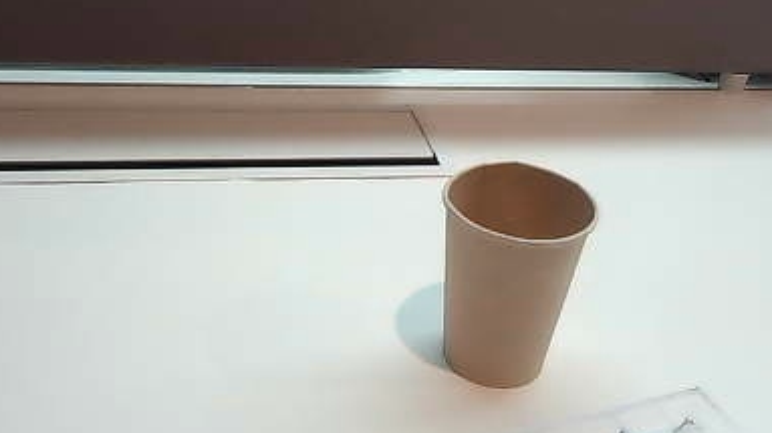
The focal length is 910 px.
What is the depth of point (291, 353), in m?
0.449
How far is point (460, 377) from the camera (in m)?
0.447
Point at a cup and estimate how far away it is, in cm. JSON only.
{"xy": [515, 284], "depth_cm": 40.8}
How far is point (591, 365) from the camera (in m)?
0.467
